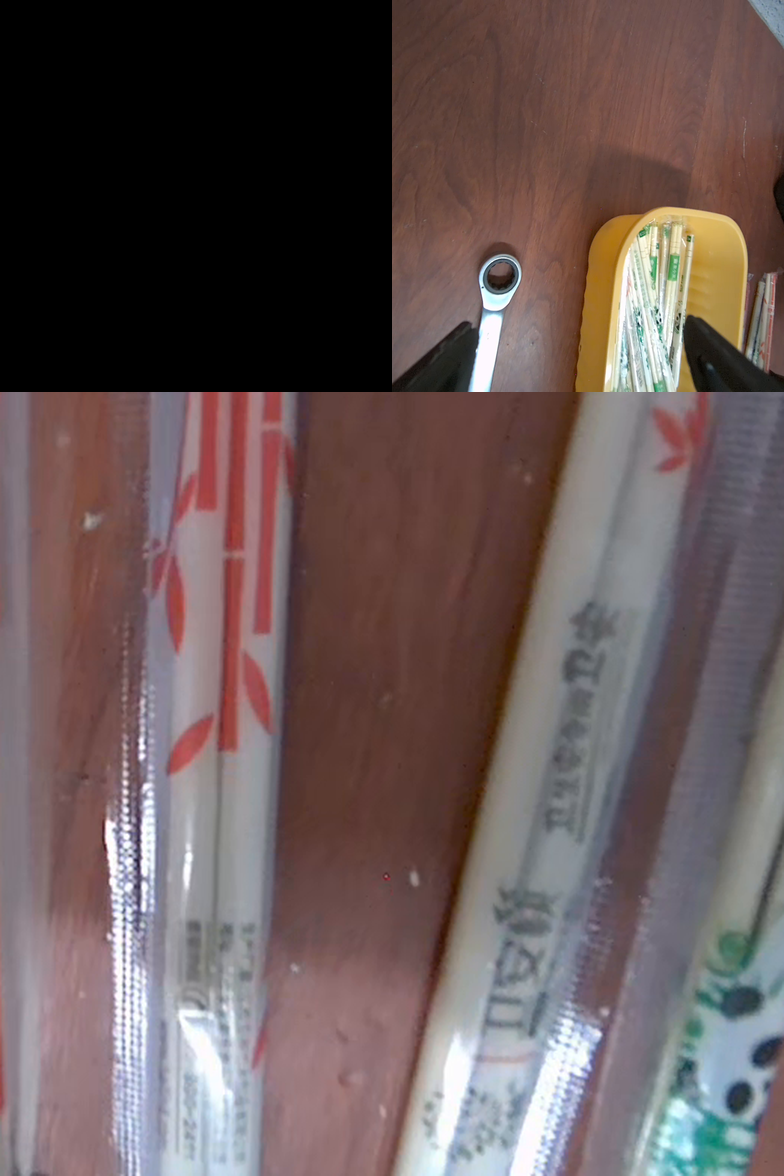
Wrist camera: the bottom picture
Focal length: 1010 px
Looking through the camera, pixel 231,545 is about eleven centimetres away.
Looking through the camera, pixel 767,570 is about thirteen centimetres away.
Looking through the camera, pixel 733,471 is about twelve centimetres away.
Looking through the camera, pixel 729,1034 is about fourteen centimetres away.
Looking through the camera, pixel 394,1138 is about fourteen centimetres away.
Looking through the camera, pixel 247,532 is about eleven centimetres away.
